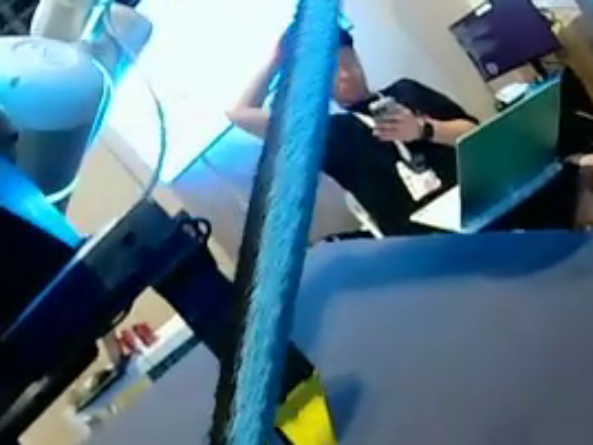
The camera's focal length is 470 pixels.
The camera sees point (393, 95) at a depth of 147 centimeters.
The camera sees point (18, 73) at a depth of 25 centimeters.
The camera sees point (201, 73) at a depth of 176 centimeters.
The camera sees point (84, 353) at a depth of 14 centimeters.
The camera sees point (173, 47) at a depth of 173 centimeters.
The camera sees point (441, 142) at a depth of 133 centimeters.
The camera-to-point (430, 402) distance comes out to 29 centimeters.
